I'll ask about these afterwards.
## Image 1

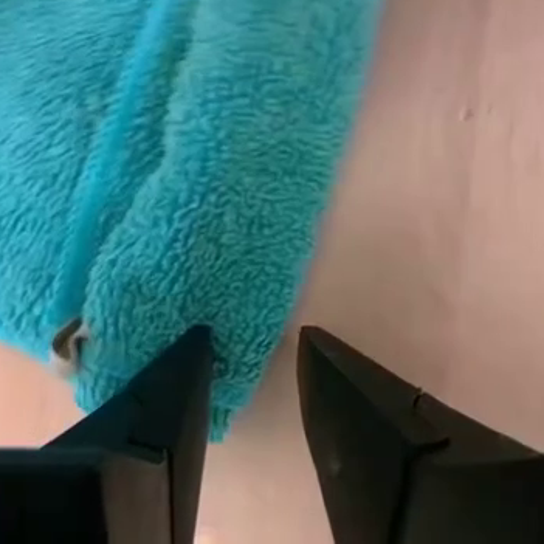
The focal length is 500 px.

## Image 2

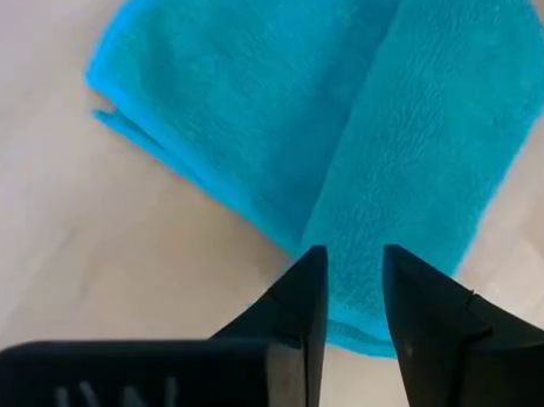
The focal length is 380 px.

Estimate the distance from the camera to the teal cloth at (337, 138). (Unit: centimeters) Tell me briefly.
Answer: Somewhere near 15.1 centimeters.
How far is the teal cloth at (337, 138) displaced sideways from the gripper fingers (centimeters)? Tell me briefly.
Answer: About 0.2 centimeters to the left.
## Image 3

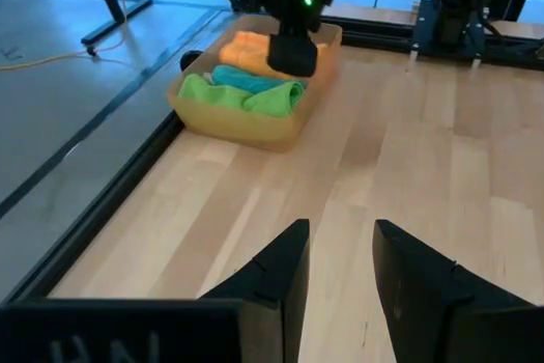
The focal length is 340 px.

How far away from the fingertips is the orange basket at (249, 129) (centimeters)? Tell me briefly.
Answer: Roughly 35.6 centimeters.
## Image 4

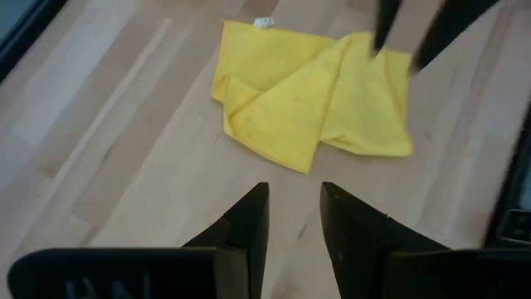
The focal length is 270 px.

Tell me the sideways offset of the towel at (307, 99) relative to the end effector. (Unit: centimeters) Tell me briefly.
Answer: It's 4.6 centimeters to the right.
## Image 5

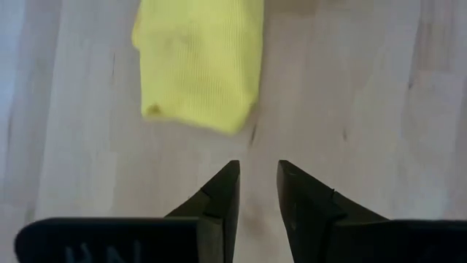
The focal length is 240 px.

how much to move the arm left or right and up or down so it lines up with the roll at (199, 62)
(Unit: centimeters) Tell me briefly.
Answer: Shift 4.2 centimeters to the left and 4.4 centimeters up.
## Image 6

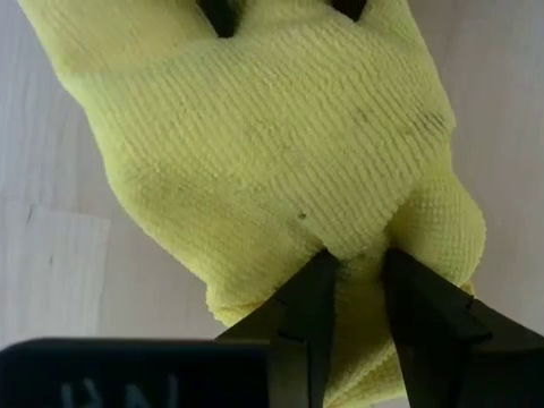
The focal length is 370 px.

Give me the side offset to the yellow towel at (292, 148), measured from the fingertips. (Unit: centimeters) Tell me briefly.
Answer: It comes to 1.8 centimeters to the left.
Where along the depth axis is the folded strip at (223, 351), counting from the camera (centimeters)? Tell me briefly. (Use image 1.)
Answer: It's 10.9 centimeters away.
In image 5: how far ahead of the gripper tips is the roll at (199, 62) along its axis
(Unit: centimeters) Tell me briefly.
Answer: 11.6 centimeters forward.
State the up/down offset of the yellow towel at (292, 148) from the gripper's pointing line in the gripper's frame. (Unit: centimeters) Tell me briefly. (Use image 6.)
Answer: Nudge it 3.9 centimeters up.
